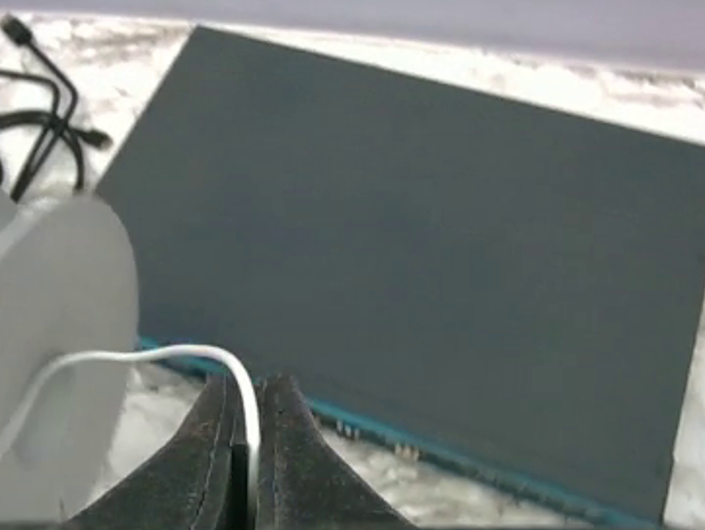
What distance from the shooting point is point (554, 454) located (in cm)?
47.3

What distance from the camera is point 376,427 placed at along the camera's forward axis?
484 mm

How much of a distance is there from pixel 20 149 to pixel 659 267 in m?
0.527

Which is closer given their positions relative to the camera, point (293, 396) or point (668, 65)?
point (293, 396)

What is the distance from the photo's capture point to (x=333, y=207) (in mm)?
568

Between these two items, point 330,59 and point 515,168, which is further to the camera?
point 330,59

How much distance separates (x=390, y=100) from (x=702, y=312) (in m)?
0.275

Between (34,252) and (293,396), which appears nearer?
(293,396)

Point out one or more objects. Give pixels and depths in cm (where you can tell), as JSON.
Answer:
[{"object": "dark flat box", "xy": [439, 232], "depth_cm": 55.5}, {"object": "white cable", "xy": [170, 353]}]

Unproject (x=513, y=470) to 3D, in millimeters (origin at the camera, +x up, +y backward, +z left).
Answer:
(-125, -470, -97)

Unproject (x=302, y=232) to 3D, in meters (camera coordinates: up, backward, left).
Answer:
(0.023, -0.558, 0.037)

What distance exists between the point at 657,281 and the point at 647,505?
0.153m

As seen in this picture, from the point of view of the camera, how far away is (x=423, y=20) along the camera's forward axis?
0.696 m

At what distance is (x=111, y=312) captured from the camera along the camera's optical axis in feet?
1.193

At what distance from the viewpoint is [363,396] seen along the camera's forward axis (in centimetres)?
49.5

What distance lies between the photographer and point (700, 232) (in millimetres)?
550

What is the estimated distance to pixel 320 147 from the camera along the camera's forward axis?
1.956 feet

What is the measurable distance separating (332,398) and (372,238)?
0.124 m
